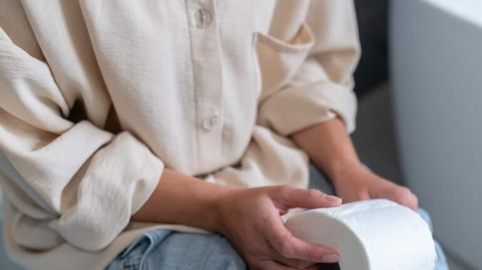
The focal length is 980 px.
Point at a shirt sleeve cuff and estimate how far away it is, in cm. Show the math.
Pixel: (308, 107)
Edge pixels: (259, 114), (355, 101)
Size in the image = √((355 − 259)² + (114 − 101)²) = 97 px
Real size ≈ 13.9 cm
Depth = focal length × real size ÷ size in the image = 980 × 13.9 ÷ 97 = 140.4 cm
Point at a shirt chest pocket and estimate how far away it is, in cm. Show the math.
Pixel: (281, 57)
Edge pixels: (261, 97), (308, 25)
Size in the image = √((308 − 261)² + (97 − 25)²) = 86 px
Real size ≈ 12.1 cm
Depth = focal length × real size ÷ size in the image = 980 × 12.1 ÷ 86 = 137.9 cm
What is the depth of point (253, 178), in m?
1.35
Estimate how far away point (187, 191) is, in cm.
128.2
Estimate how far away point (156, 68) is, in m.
1.23
